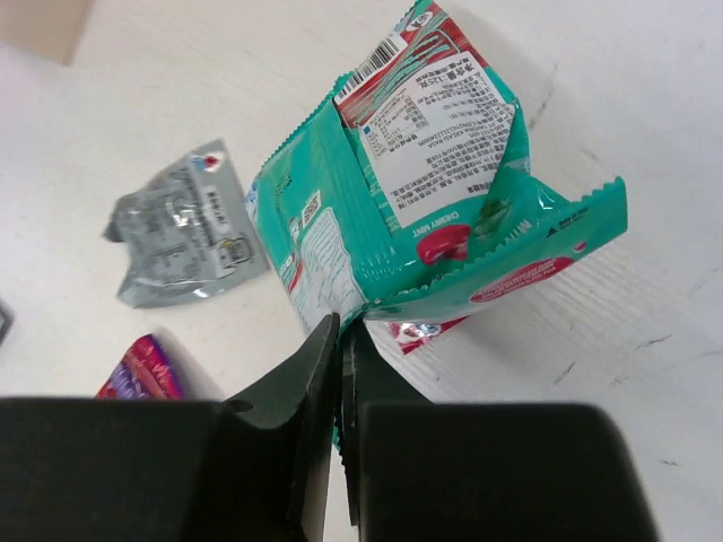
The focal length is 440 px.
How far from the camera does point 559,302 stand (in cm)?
22.7

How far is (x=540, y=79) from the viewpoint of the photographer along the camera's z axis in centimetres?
22.4

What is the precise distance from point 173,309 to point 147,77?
156 millimetres

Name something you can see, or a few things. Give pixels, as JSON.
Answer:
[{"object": "teal-and-white packet", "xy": [430, 169]}]

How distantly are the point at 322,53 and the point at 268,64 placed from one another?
0.116 feet

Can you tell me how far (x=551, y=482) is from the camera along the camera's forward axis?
0.030 metres

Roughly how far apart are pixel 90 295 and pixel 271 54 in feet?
0.687

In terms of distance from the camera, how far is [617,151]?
0.216m

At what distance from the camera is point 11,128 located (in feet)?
1.079

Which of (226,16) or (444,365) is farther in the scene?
(226,16)

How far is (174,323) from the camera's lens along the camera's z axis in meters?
0.296

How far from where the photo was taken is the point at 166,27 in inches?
11.24

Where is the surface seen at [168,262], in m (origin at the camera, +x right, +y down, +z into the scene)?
(-0.123, -0.010, 0.281)

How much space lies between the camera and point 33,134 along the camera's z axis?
0.323 metres

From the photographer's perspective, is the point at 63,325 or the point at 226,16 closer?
the point at 226,16

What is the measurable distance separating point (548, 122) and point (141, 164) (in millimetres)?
254

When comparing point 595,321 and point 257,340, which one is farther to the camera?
point 257,340

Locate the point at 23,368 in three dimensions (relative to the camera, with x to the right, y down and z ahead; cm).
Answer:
(-26.2, 7.0, 33.8)
